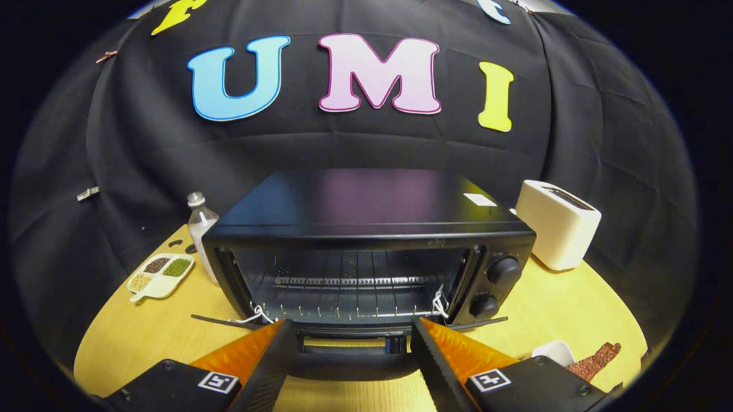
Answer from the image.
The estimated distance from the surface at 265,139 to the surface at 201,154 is 20.5 cm.
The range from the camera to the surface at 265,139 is 59.4 cm.
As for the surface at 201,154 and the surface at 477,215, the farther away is the surface at 201,154.
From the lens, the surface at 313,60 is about 52.8 cm away.
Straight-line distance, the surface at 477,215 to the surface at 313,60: 61.6 cm.
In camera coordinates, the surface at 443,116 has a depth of 64.1 cm.
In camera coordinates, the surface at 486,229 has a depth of 19.7 cm.
